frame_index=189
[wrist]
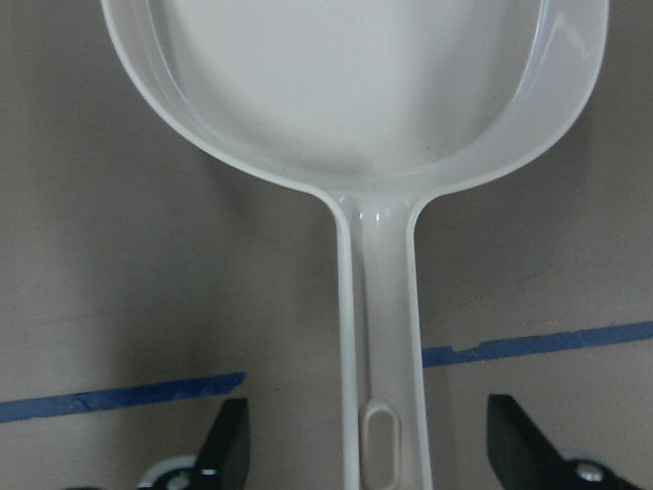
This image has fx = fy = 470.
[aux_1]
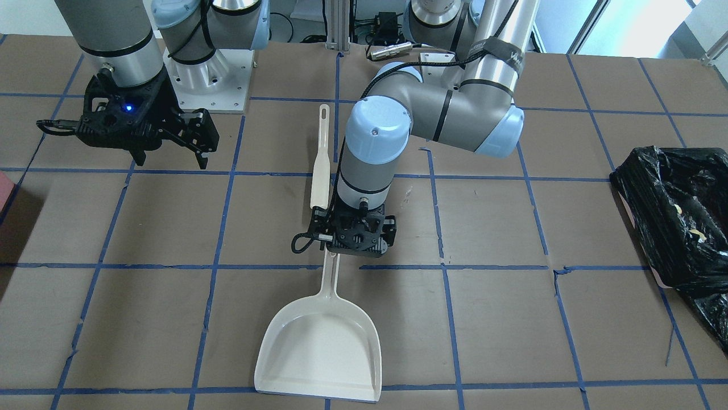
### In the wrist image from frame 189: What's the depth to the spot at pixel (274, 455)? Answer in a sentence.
The spot at pixel (274, 455) sits 9.7 in from the camera.

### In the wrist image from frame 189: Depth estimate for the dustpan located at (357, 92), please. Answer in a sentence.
From the look of it, the dustpan located at (357, 92) is 9.5 in from the camera.

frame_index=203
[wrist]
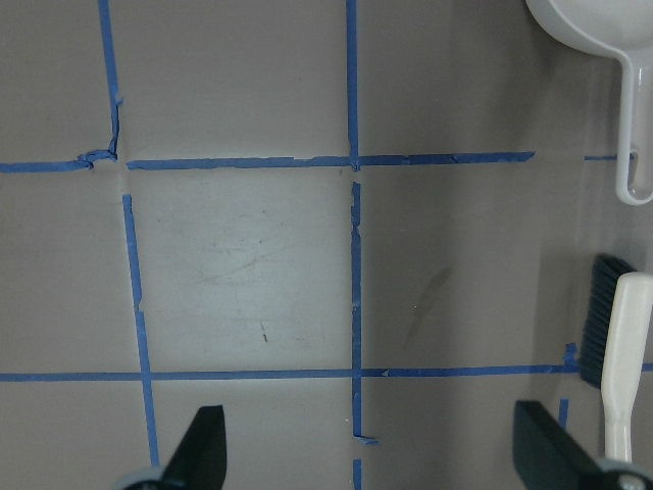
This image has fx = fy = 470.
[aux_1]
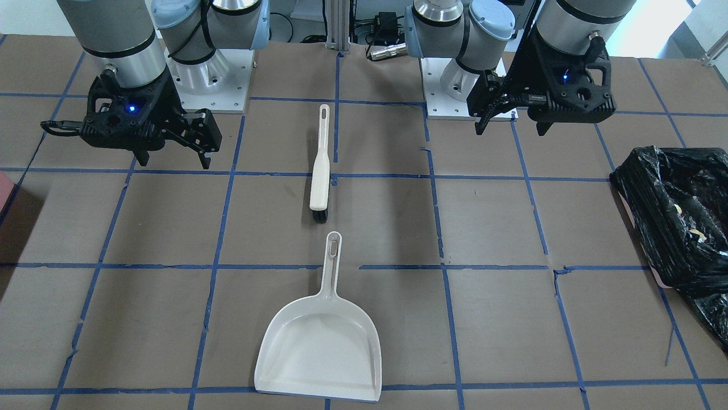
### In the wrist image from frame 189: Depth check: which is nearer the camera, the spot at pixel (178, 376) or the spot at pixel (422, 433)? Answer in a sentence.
Looking at the spot at pixel (178, 376) and the spot at pixel (422, 433), the camera sits closer to the spot at pixel (422, 433).

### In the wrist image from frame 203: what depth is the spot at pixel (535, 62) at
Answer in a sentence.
The depth of the spot at pixel (535, 62) is 18.2 in.

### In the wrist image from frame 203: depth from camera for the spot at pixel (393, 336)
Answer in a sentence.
From where the picture was taken, the spot at pixel (393, 336) is about 20.7 in away.

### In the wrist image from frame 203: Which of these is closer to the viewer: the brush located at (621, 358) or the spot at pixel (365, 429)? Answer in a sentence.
Looking at the brush located at (621, 358) and the spot at pixel (365, 429), what sits nearer the lens is the brush located at (621, 358).

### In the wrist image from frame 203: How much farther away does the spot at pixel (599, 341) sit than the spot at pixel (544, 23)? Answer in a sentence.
Relative to the camera, the spot at pixel (599, 341) is deeper than the spot at pixel (544, 23) by 3.1 in.

